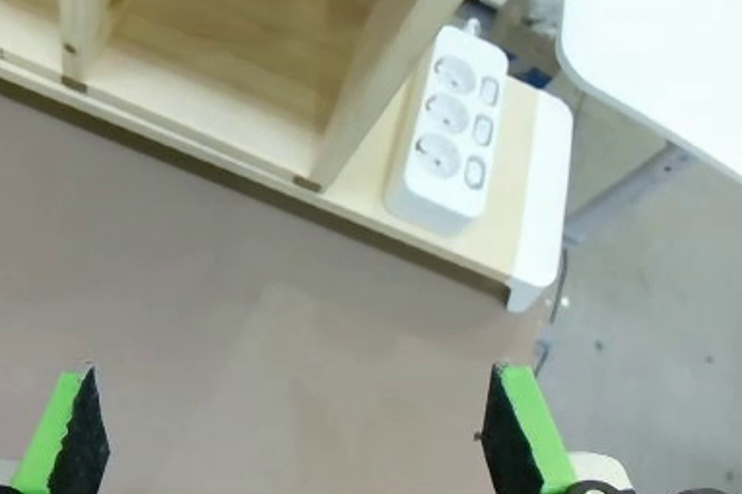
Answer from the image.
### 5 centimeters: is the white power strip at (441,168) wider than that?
Yes

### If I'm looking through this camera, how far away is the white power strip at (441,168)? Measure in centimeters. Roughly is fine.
52

